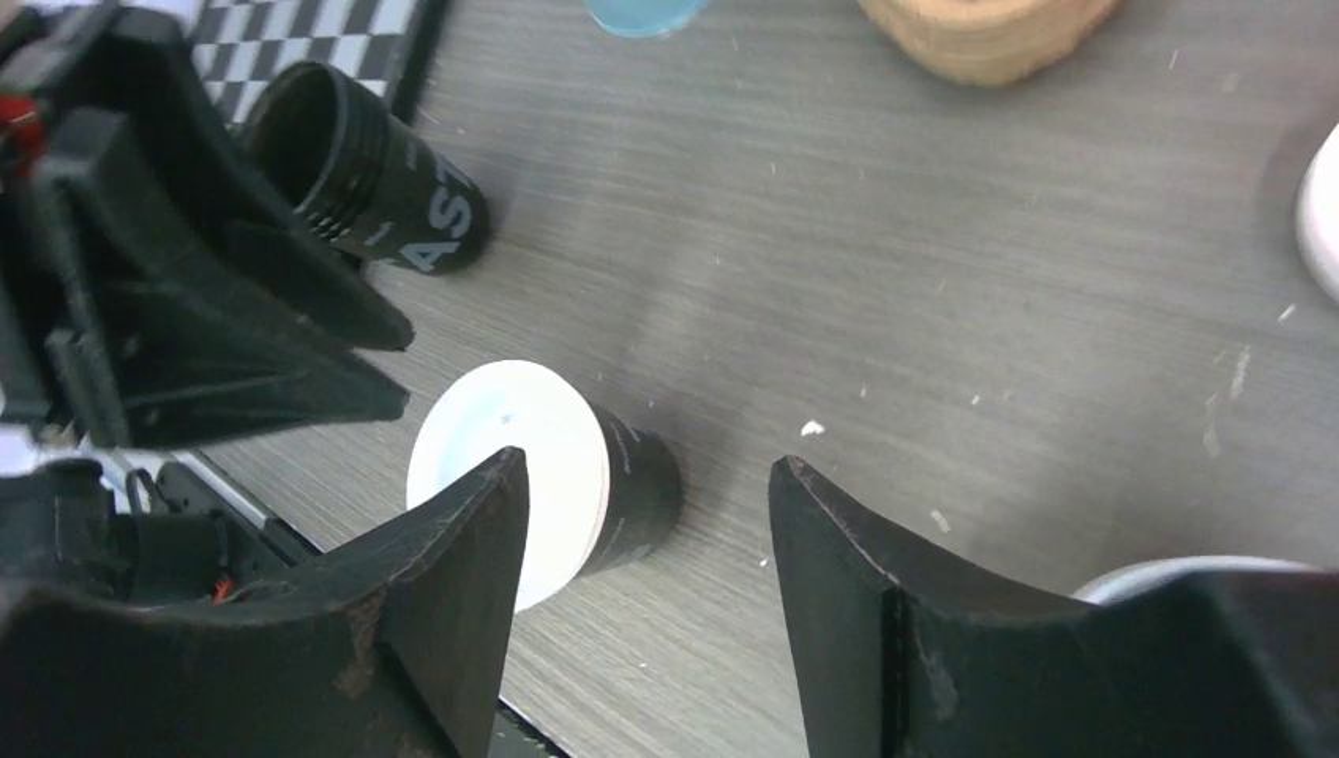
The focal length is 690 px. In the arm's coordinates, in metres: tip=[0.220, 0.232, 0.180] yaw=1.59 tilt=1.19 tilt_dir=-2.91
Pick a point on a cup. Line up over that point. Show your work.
Cup: pixel (382, 198)
Spot straight below the gripper: (837, 517)
Error right in the picture ≈ -0.189 m
Error up in the picture ≈ 0.156 m
Picture right, in the arm's axes = (cos(yaw), sin(yaw)) = (cos(1.59), sin(1.59)) = (-0.019, 1.000)
Picture up, in the arm's axes = (-sin(yaw), cos(yaw)) = (-1.000, -0.019)
Move = error right · picture right + error up · picture up = -0.189 · (-0.019, 1.000) + 0.156 · (-1.000, -0.019) = (-0.152, -0.192) m
Target = tip + move = (0.220, 0.232) + (-0.152, -0.192) = (0.068, 0.040) m
Distance to move = √((-0.152)² + (-0.192)²) = 0.245 m
Lined up before the move (within 0.02 m)? 0.245 ≥ 0.02, so no
